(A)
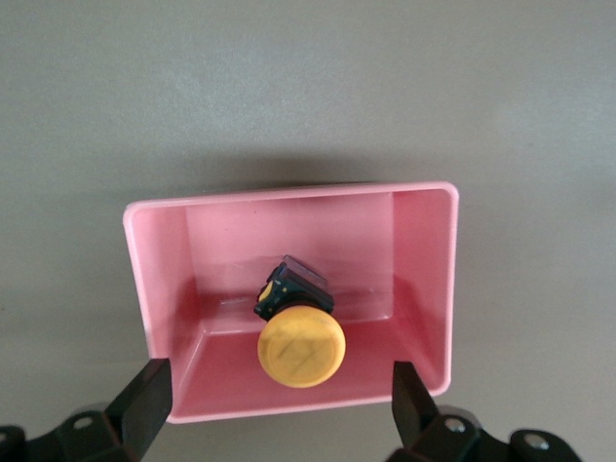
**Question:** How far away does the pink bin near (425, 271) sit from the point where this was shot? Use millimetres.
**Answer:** Approximately 201mm.

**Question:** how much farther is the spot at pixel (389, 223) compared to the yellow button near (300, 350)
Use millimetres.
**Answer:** About 75mm.

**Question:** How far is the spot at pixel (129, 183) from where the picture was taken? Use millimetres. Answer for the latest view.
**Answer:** It's 219mm away.

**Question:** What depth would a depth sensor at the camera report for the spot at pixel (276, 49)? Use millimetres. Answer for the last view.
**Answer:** Close to 209mm.

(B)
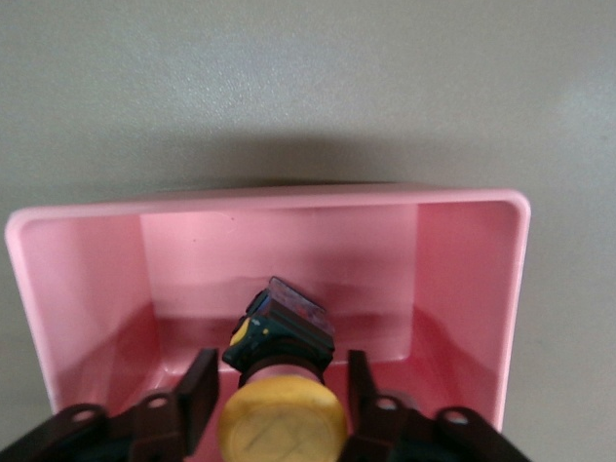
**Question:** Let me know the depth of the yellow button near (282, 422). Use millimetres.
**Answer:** I'd say 105mm.

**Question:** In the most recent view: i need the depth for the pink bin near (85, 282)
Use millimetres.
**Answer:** Close to 125mm.

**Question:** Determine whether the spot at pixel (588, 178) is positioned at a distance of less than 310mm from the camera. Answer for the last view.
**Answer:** Yes

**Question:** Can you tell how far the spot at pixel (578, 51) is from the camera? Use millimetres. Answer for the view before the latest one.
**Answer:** Its depth is about 225mm.

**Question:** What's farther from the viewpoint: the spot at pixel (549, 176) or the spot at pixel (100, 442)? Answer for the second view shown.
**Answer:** Farther: the spot at pixel (549, 176)

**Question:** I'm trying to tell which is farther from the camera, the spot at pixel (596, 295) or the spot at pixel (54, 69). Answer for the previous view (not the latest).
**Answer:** The spot at pixel (596, 295) is more distant.

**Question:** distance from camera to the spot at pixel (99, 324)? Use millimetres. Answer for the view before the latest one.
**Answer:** That's 236mm.

